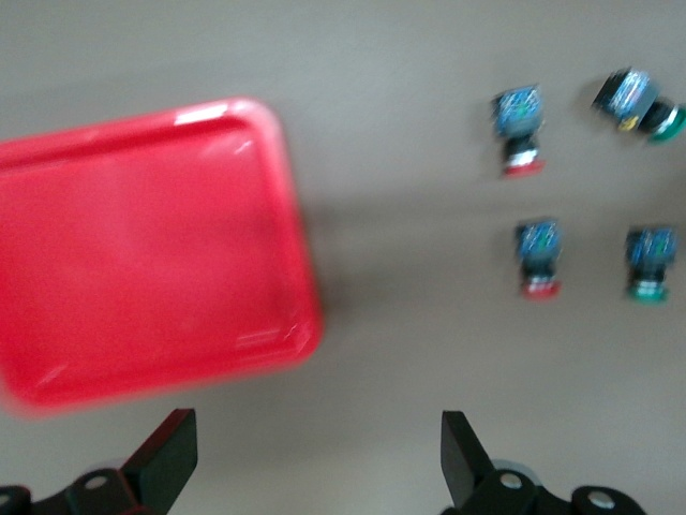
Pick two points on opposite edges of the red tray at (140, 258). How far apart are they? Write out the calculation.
Actual size ~ 26.2 cm
Edge pixels: (116, 122), (167, 388)
Size in the image = sqrt((167 - 116)**2 + (388 - 122)**2) = 271 px
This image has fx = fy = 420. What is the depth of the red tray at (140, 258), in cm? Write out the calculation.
Depth = focal length * actual size / size in the image = 420 * 26.2 / 271 = 40.6 cm
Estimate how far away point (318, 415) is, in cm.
48.4
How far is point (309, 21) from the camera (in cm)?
37.6
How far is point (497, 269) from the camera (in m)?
0.454
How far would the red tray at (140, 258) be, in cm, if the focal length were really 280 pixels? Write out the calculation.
Depth = focal length * actual size / size in the image = 280 * 26.2 / 271 = 27.1 cm
